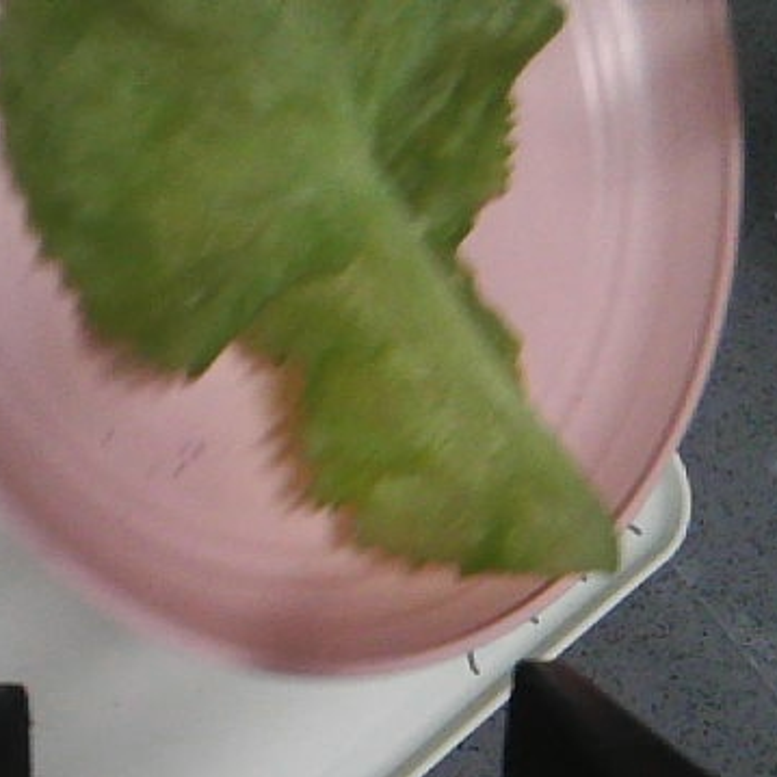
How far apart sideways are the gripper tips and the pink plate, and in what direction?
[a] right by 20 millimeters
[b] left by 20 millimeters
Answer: b
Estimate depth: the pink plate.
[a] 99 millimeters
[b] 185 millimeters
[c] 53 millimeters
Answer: b
